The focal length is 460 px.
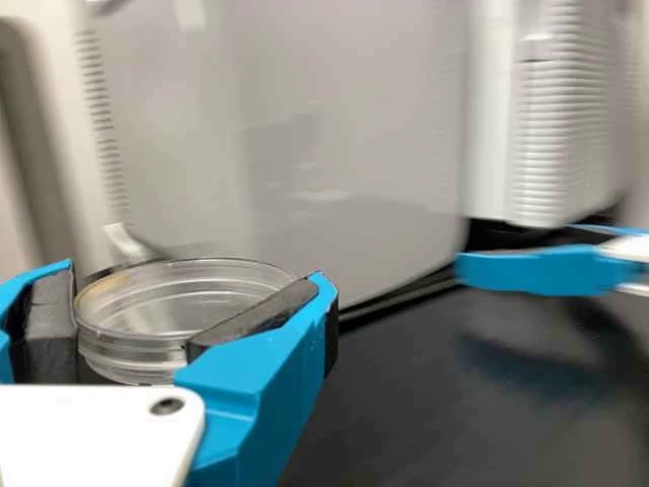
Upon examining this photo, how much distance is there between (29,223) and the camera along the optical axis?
1.033 ft

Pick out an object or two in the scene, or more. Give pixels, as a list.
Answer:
- petri dish [172, 335]

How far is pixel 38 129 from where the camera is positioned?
297 mm

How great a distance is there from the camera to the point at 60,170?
31.1 centimetres

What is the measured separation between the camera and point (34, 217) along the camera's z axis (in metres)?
0.31

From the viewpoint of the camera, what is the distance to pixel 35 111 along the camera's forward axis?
29.6cm

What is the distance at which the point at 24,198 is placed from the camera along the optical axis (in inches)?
12.18
